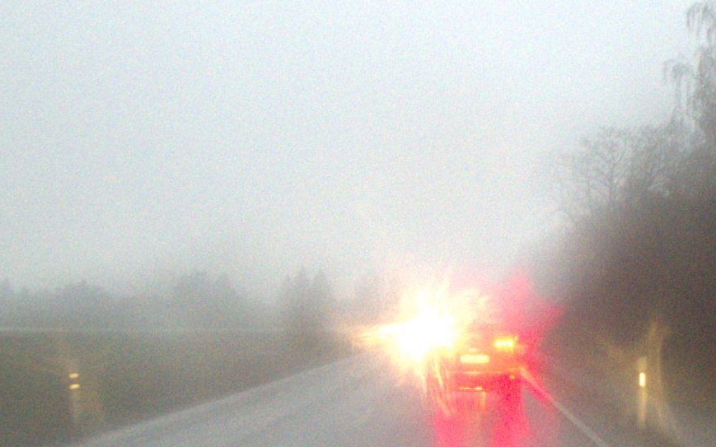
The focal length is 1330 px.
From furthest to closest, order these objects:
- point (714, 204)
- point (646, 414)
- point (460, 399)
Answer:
point (714, 204) > point (460, 399) > point (646, 414)

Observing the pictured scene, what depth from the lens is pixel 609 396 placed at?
20.0 metres

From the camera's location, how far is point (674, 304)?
4746 centimetres

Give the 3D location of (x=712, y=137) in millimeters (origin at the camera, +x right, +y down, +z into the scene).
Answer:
(8718, -2064, 32358)

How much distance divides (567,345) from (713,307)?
18486 mm

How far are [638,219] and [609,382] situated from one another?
32391 mm

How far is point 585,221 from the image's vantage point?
5947cm

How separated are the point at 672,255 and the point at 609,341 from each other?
3216 cm

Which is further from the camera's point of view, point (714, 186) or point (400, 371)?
point (714, 186)

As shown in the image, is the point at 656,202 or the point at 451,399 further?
the point at 656,202

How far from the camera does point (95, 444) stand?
18186 mm

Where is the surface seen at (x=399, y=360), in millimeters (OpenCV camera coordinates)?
(730, 2337, 23705)

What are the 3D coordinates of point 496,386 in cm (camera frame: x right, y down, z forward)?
(247, 277, 2357)

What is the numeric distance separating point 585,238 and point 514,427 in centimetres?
3683

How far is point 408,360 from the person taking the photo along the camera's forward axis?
23672 mm

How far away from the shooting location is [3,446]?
18.5 meters

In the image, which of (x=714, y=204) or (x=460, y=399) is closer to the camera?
(x=460, y=399)

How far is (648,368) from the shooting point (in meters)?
20.1

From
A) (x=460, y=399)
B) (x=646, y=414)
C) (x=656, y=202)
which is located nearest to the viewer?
(x=646, y=414)

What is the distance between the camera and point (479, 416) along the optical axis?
2376cm

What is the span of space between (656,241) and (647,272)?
1207 millimetres

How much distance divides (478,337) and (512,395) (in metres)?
1.16

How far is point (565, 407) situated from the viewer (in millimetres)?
23884
